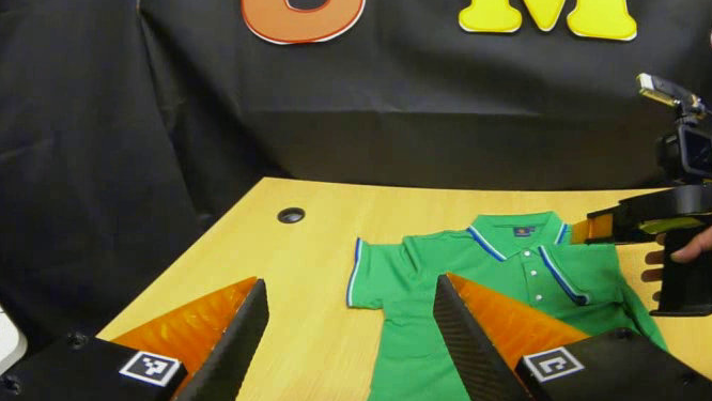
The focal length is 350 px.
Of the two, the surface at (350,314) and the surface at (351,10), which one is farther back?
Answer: surface at (351,10)
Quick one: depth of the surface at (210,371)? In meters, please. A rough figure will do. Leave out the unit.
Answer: 0.08
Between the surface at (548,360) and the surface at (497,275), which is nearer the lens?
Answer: surface at (548,360)
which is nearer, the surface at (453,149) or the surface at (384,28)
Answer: surface at (384,28)
